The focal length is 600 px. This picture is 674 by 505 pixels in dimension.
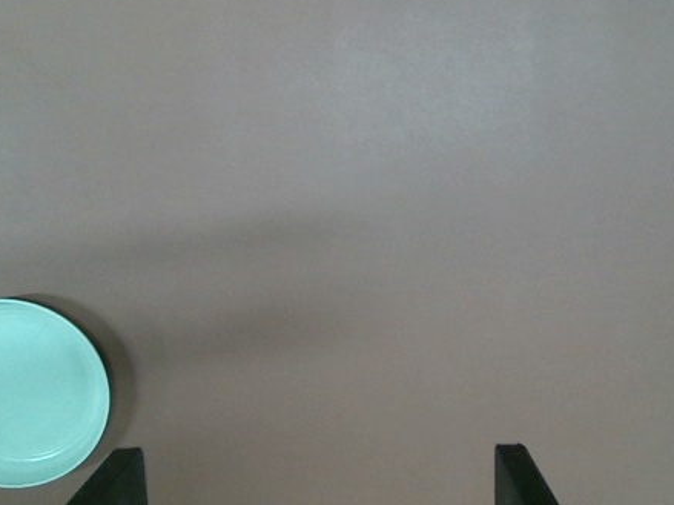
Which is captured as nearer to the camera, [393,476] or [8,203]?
[8,203]

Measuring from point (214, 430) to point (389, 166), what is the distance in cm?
33.4

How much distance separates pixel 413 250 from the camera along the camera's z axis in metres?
0.61

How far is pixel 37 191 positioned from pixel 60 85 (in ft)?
0.35

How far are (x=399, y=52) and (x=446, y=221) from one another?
0.17 meters

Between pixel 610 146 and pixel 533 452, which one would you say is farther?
pixel 533 452

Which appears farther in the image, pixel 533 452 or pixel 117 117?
pixel 533 452

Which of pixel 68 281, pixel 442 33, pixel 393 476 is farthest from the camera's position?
pixel 393 476

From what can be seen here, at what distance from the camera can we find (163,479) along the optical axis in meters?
0.65

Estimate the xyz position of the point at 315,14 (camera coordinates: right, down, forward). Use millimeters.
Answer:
(-20, -229, 565)

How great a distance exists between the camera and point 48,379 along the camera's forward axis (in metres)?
0.62

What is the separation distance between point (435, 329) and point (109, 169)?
0.37 metres

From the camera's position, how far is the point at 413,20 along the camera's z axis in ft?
1.86

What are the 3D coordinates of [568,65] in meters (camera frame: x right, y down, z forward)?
(0.230, -0.186, 0.574)

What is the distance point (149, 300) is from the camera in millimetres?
615

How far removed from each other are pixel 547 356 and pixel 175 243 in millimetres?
406

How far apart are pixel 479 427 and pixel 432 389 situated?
69mm

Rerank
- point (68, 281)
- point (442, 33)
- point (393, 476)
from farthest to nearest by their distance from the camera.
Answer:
1. point (393, 476)
2. point (68, 281)
3. point (442, 33)

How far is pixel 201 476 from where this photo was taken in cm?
65.0

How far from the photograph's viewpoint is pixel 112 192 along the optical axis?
1.952 feet

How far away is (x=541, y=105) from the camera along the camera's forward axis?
1.905 feet

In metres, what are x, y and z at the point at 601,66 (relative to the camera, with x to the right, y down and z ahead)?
(0.263, -0.185, 0.574)

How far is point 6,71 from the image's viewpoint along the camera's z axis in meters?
0.57
